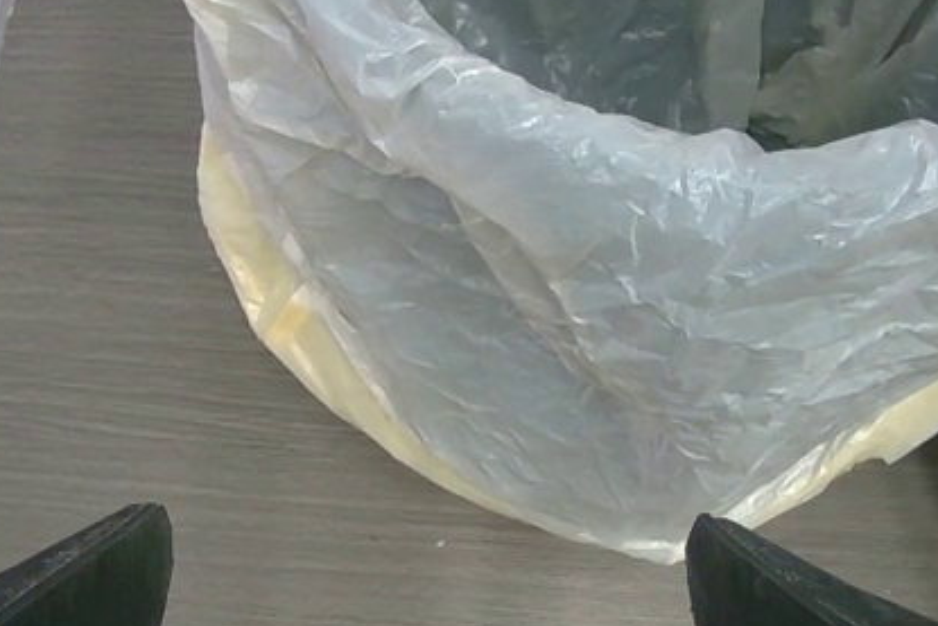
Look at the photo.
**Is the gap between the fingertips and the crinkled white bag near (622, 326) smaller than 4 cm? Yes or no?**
No

